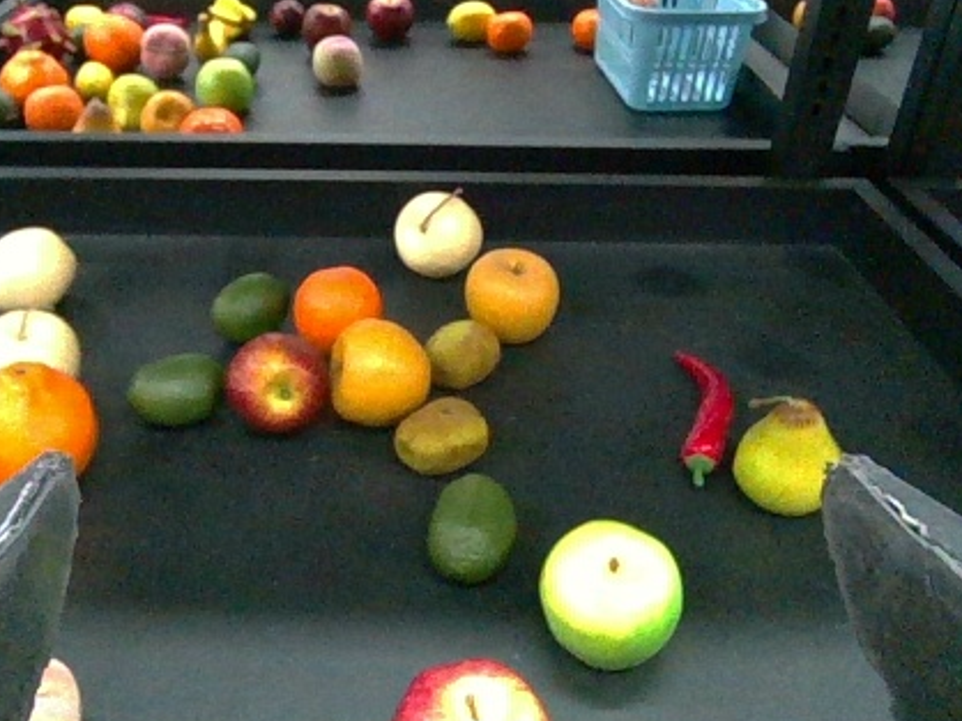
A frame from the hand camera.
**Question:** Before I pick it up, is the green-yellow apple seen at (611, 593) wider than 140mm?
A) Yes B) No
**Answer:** B)

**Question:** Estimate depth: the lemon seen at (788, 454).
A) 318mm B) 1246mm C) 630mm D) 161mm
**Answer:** C)

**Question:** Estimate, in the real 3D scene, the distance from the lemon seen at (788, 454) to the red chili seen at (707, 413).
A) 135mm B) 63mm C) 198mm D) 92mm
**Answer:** D)

